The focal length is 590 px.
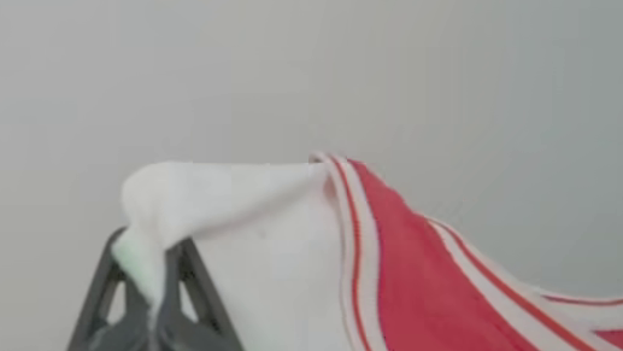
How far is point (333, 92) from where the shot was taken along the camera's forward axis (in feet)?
1.30

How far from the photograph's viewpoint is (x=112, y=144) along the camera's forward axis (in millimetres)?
353

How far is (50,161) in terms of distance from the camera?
341 millimetres

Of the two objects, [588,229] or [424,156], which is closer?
[424,156]

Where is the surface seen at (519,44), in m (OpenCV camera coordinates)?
(0.133, -0.087, 0.435)

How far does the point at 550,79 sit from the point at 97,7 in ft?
1.03

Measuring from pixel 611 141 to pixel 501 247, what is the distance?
0.364 ft

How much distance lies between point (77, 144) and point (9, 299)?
0.417 ft

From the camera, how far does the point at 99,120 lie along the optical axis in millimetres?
342

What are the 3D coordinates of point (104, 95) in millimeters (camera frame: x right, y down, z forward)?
(-121, -47, 336)

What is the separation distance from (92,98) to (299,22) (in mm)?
133

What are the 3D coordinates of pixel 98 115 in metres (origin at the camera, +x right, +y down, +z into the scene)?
(-0.127, -0.036, 0.340)

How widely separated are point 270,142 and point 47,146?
14.4cm

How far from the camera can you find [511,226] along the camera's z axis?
515 mm

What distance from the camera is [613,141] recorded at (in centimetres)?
51.0

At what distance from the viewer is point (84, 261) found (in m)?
0.38

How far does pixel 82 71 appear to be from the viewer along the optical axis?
1.067 ft

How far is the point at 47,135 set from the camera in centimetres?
33.3

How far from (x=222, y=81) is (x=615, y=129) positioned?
0.31m
